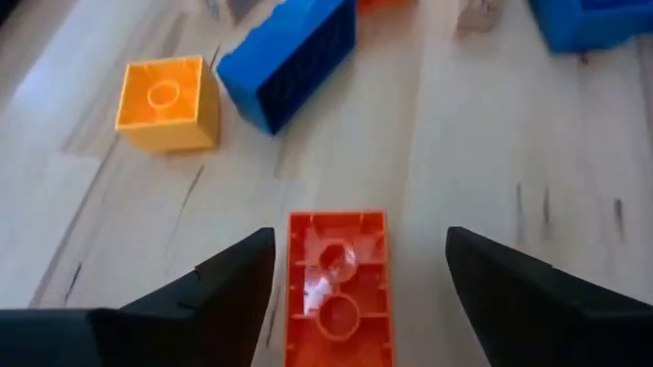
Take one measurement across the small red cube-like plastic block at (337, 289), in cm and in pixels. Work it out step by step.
Physical size ≈ 3.0 cm
Endpoints: (287, 289), (390, 289)
Size in pixels = 390 − 287 = 103 px
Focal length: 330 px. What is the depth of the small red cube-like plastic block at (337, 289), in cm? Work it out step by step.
Distance = focal length × physical size / size in pixels = 330 × 3.0 / 103 = 9.6 cm
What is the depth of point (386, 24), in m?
0.166
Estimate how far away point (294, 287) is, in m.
0.098
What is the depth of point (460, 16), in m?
0.159
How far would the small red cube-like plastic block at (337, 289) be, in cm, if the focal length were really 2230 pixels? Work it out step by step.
Distance = focal length × physical size / size in pixels = 2230 × 3.0 / 103 = 65.0 cm
